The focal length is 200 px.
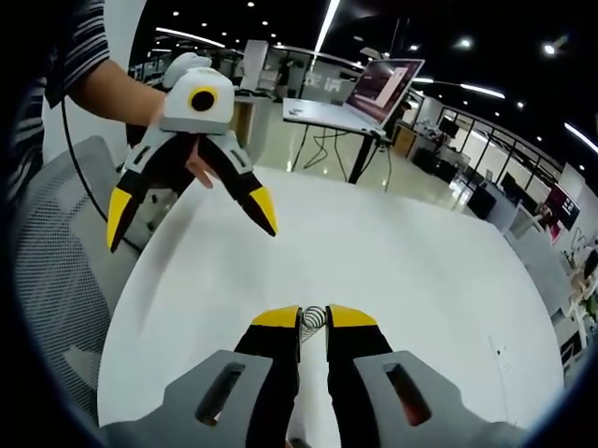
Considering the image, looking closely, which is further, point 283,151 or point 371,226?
point 283,151

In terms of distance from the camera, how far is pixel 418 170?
4.139 metres

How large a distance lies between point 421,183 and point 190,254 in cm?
405.9

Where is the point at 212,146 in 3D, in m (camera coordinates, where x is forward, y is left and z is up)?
(0.174, 0.096, 0.077)

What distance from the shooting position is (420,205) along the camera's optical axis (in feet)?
1.763

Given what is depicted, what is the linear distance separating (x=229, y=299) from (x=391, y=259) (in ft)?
0.850

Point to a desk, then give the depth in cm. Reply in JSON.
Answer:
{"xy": [318, 114], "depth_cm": 46.3}

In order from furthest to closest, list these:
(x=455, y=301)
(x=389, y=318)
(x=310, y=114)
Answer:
(x=310, y=114) > (x=455, y=301) > (x=389, y=318)

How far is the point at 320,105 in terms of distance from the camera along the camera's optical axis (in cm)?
61.0

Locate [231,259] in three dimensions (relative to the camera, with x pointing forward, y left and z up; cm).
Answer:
(24.4, 10.0, -4.9)

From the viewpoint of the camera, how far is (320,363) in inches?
6.47

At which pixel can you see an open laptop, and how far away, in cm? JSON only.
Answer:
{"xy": [383, 86], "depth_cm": 45.4}

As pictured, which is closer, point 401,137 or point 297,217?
point 297,217

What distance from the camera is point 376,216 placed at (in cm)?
41.6

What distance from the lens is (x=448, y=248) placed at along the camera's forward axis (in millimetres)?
392

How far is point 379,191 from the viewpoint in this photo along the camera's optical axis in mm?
528

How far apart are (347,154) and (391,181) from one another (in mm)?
849

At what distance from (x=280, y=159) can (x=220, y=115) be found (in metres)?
2.407

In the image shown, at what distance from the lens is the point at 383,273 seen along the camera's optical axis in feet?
0.940
